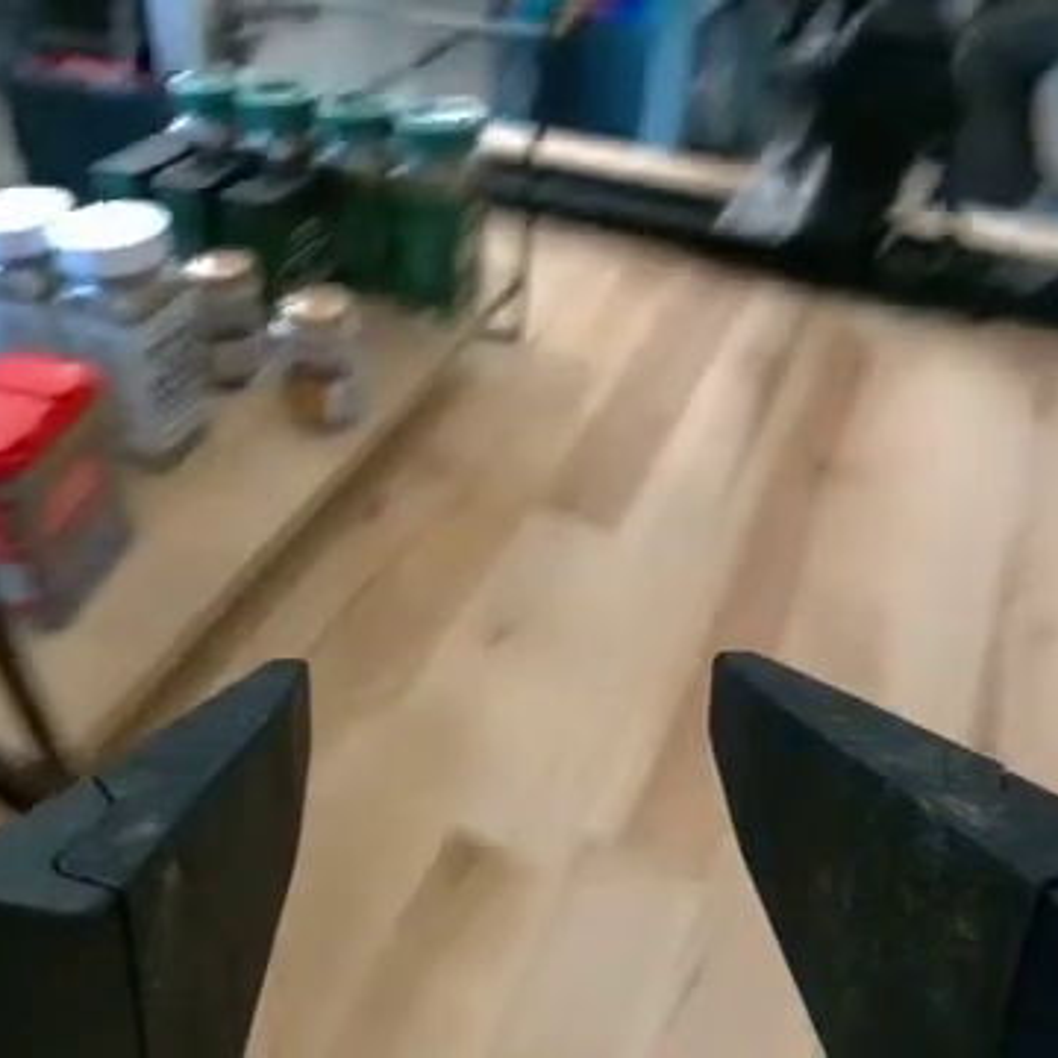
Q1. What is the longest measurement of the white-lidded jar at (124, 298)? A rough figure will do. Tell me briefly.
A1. Estimated 11 cm.

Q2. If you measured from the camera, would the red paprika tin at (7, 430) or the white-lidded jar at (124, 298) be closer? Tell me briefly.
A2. the red paprika tin

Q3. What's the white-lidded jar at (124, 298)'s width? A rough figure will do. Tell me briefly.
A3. 5 cm, roughly.

